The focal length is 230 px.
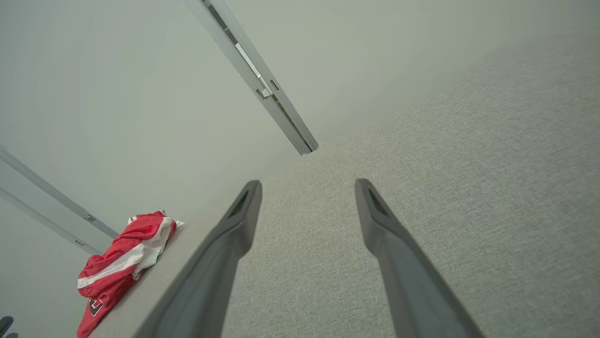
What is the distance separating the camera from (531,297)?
14.0cm

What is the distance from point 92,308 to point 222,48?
0.701m

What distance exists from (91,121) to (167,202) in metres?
0.393

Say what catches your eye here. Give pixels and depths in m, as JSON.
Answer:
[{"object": "garment", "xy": [124, 263], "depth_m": 0.467}]

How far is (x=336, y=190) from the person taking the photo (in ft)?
1.056

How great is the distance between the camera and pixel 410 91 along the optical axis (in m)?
0.688

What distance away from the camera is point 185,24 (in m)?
0.618

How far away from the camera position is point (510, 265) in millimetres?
158

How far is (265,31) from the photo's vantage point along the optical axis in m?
0.623

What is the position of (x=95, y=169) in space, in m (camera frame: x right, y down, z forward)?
(-0.807, 0.005, 0.884)

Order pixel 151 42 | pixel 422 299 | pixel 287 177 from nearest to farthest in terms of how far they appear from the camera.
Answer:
1. pixel 422 299
2. pixel 287 177
3. pixel 151 42

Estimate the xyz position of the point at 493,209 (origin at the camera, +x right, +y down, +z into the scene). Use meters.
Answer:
(0.162, 0.034, 0.190)

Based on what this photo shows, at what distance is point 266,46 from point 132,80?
43.2cm

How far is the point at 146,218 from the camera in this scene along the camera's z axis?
1.817 ft

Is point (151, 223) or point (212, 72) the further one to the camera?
point (212, 72)

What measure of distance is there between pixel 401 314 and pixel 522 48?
49.2 cm

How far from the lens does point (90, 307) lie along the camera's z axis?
471 millimetres

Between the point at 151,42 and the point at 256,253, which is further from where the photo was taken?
the point at 151,42
